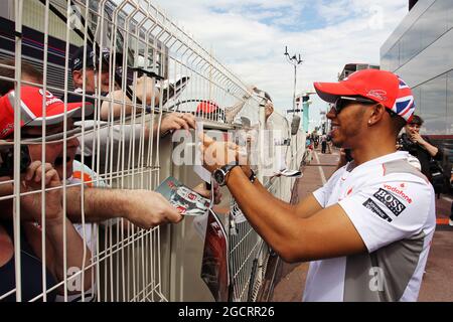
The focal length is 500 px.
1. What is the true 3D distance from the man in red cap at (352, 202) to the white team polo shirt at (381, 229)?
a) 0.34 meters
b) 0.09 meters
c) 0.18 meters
b
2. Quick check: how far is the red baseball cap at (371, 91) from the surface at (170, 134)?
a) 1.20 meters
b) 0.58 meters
b
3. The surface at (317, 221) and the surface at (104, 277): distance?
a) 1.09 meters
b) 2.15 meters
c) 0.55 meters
c
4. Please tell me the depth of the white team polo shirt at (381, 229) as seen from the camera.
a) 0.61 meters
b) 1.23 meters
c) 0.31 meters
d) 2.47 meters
b
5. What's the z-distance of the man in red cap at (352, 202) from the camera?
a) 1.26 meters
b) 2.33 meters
a
